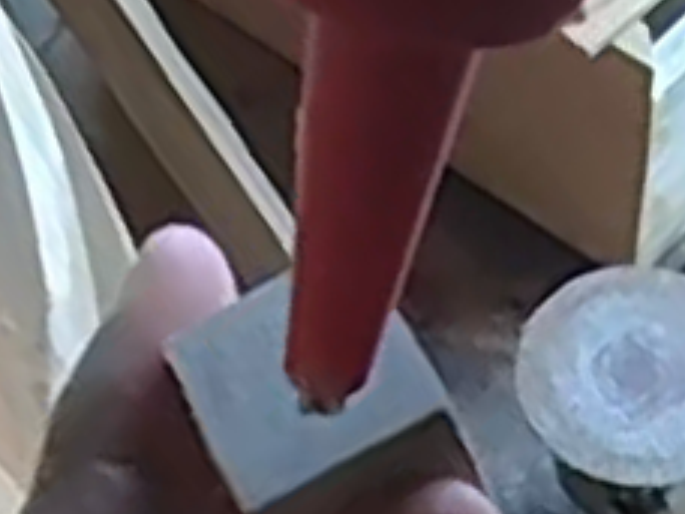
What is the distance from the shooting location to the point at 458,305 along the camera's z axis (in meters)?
0.871

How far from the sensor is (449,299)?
2.856ft

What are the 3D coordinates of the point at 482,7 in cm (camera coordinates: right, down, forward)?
(1.1, -2.0, 15.3)

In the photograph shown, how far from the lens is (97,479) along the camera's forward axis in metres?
0.194

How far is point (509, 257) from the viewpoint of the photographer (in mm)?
865

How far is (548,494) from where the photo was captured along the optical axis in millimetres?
815

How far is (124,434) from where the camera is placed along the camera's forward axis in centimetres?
19.5

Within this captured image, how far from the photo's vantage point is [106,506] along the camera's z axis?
0.194 m

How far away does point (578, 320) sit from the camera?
734mm

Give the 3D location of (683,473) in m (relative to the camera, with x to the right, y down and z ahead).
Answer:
(0.130, 0.082, 0.699)

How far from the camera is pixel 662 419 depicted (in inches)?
27.91
